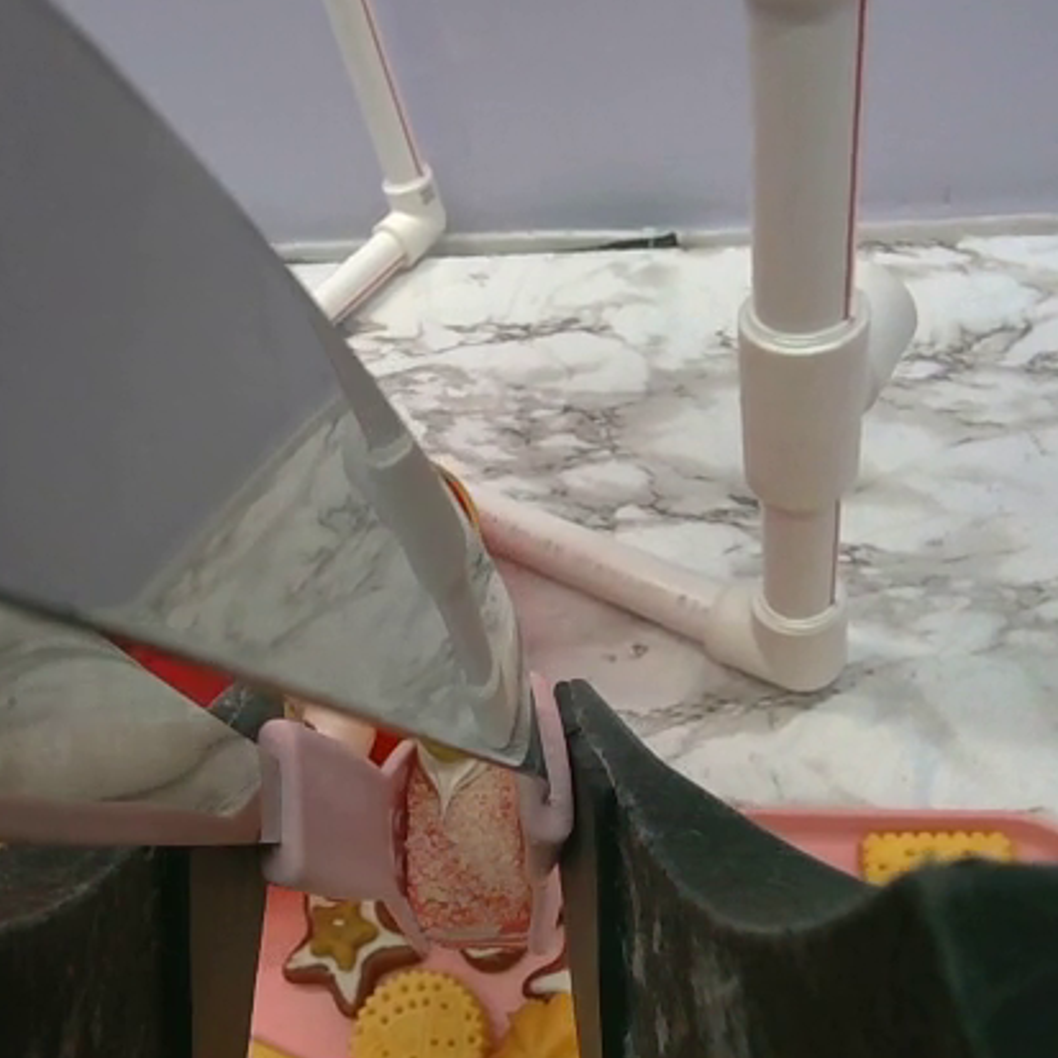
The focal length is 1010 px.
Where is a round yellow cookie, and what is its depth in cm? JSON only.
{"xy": [421, 1025], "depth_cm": 33.5}
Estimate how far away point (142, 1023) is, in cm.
8.3
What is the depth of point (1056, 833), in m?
0.323
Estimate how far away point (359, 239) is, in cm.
71.3
